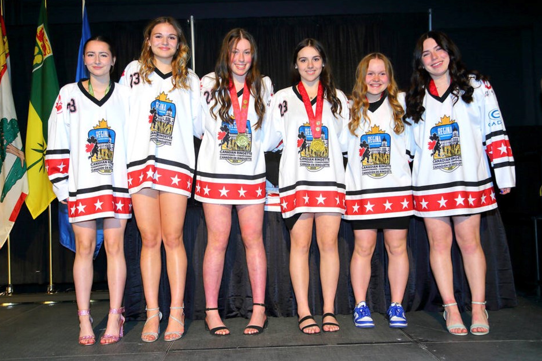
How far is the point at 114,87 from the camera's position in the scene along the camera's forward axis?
110 inches

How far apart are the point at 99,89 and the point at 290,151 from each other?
1.17 meters

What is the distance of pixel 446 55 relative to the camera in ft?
9.26

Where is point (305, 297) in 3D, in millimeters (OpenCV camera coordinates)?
(208, 709, 2890)

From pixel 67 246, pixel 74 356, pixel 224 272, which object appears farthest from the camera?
pixel 67 246

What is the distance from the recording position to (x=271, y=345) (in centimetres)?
256

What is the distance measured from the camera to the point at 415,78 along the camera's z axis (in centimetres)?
296

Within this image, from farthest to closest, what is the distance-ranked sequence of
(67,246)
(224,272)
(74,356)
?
(67,246) > (224,272) > (74,356)

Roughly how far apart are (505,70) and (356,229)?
3.89 m

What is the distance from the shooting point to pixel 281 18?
5.27 metres

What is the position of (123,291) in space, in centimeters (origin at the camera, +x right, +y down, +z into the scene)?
(-92, 70, 300)

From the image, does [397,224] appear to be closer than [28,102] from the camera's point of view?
Yes

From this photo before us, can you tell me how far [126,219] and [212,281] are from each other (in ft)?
2.07

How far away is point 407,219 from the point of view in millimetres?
2881

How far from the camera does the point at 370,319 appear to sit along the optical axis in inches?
114

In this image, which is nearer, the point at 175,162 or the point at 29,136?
the point at 175,162

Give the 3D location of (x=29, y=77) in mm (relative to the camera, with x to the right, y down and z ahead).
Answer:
(-2397, -1025, 4723)

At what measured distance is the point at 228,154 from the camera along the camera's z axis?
8.99 ft

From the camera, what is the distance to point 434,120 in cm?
280

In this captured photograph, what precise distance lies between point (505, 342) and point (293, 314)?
1.29 meters

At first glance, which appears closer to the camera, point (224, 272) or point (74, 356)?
point (74, 356)

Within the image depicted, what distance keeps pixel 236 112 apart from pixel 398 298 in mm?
1508

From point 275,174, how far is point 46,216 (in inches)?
102
